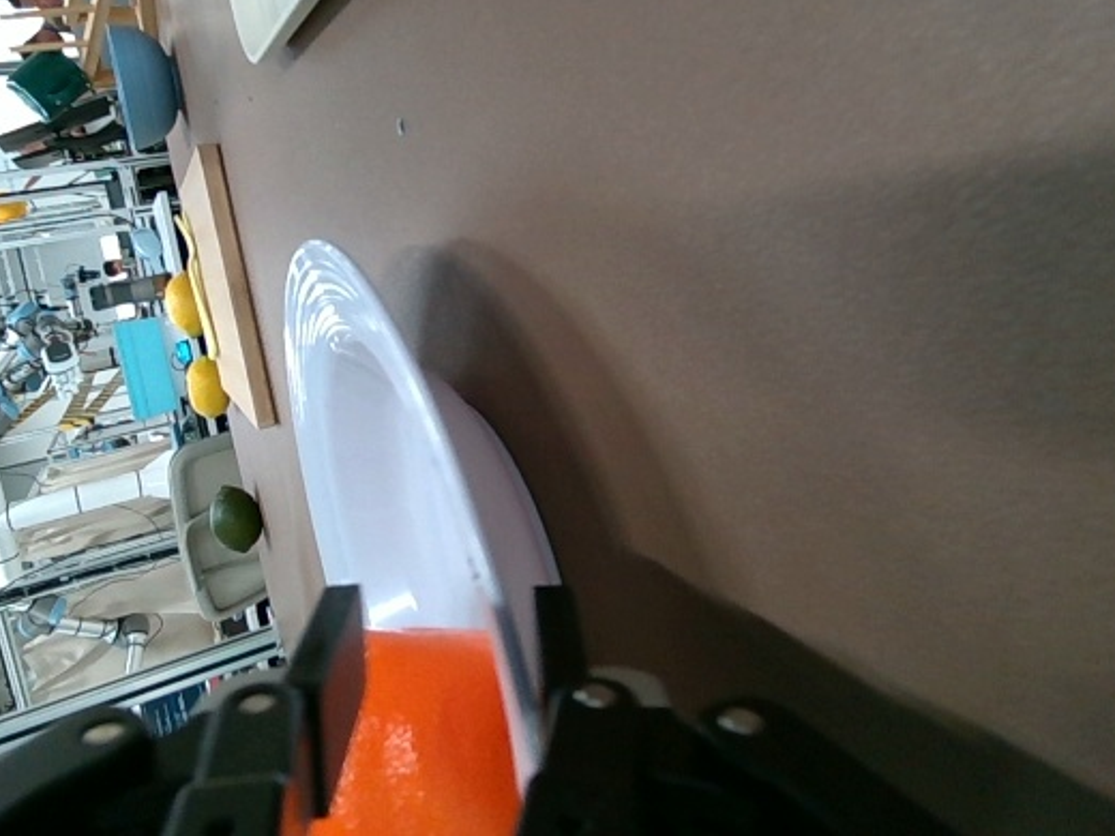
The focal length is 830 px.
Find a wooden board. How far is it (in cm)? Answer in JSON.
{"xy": [206, 204], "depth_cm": 71.7}
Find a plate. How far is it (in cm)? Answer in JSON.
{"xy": [421, 504], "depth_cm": 29.0}
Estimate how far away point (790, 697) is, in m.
0.136
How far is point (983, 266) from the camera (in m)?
0.090
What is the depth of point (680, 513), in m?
0.156
